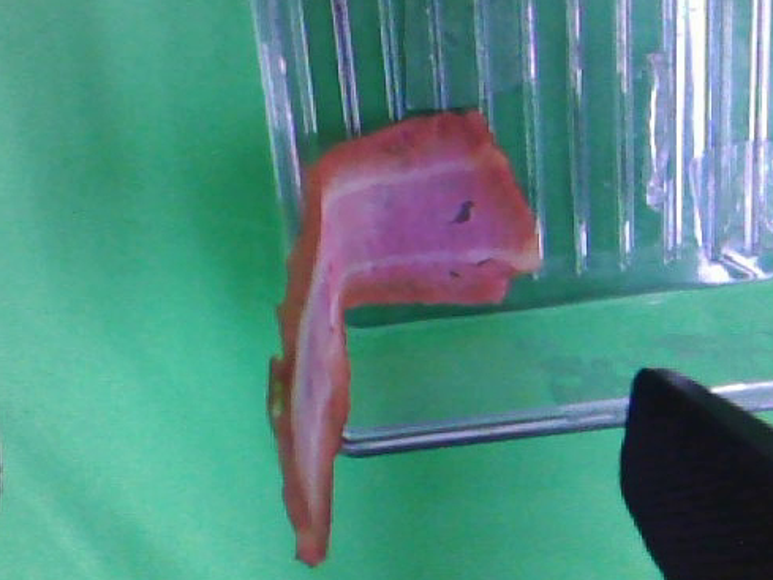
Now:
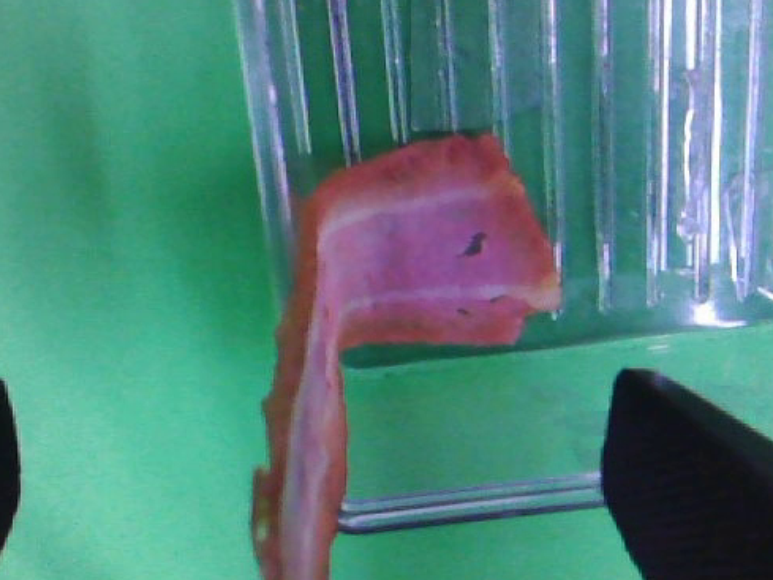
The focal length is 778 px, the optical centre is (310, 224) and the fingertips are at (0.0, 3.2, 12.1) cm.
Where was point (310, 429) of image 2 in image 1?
[316, 355]
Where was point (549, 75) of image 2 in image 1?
[528, 58]
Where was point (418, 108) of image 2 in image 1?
[411, 88]
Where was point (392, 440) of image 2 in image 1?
[390, 388]
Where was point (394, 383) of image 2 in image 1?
[391, 337]
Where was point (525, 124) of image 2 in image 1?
[507, 102]
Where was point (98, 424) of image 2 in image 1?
[124, 380]
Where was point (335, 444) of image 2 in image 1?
[339, 380]
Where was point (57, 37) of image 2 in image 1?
[90, 24]
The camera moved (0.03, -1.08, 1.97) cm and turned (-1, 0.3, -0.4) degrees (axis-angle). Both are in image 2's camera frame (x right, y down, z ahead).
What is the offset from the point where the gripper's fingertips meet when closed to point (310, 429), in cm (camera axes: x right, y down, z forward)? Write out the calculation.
In image 1: (316, 355)
Lens distortion: small
Corrected for the turn = (316, 355) rotated by (1, -0.3, 0.4) degrees = (311, 341)
Parallax in y = 341 − 429 = -88 px
Pixels from centre = 341 − 224 = 117 px
Depth = (focal length × move down − pixels from centre × move ahead) ÷ parallax = (778 × (-1.08) − 117 × 1.97) ÷ (-88) = (-840.24 − 230.49) ÷ (-88) = -1070.73 ÷ (-88) = 12.2 cm
Right of the camera = (x − centre x) × depth ÷ focal length = (310 − 310) × 12.2 ÷ 778 = 0.0 cm
Down from the camera = (y − centre y) × depth ÷ focal length = (429 − 224) × 12.2 ÷ 778 = 3.2 cm
Offset = (right, down, depth) − fingertips = (0.0, 3.2, 12.2) − (0.0, 3.2, 12.1) = (0.0, 0.0, 0.1) cm
If I closed now, would that point be between the fingertips? yes
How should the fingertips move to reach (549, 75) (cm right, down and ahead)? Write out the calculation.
In image 1: (528, 58)
Lens distortion: small
Corrected for the turn = (528, 58) rotated by (1, -0.3, 0.4) degrees = (526, 46)
Parallax in y = 46 − 75 = -29 px
Pixels from centre = 46 − 224 = -178 px
Depth = (focal length × move down − pixels from centre × move ahead) ÷ parallax = (778 × (-1.08) − (-178) × 1.97) ÷ (-29) = (-840.24 − (-350.66)) ÷ (-29) = -489.58 ÷ (-29) = 16.9 cm
Right of the camera = (x − centre x) × depth ÷ focal length = (549 − 310) × 16.9 ÷ 778 = 5.2 cm
Down from the camera = (y − centre y) × depth ÷ focal length = (75 − 224) × 16.9 ÷ 778 = -3.2 cm
Offset = (right, down, depth) − fingertips = (5.2, -3.2, 16.9) − (0.0, 3.2, 12.1) = (5.2, -6.4, 4.8) cm
If I closed now, would that point be between the fingertips? no
